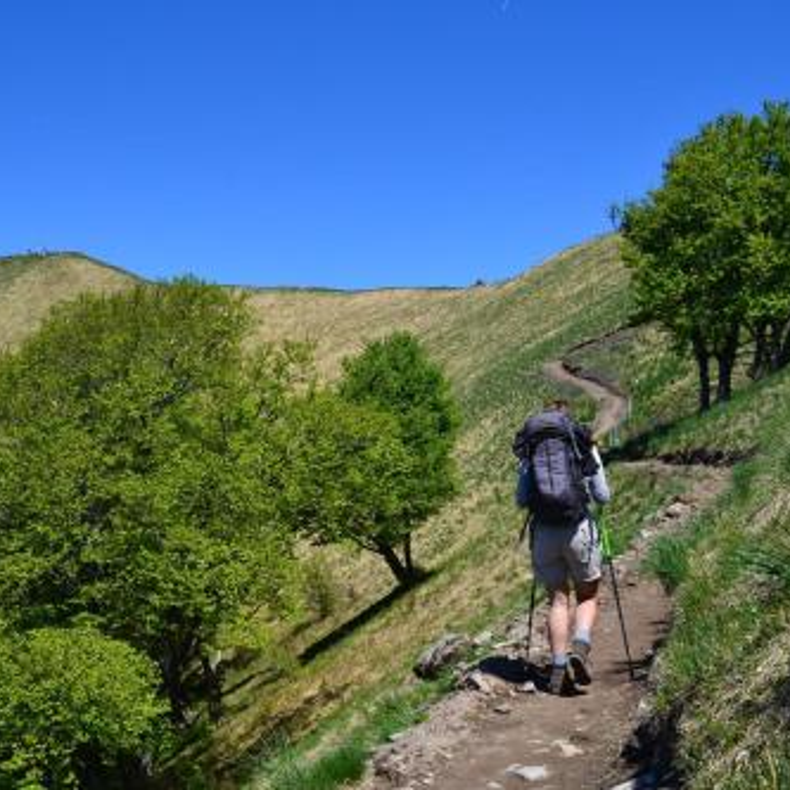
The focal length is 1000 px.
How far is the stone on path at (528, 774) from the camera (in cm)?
802.7
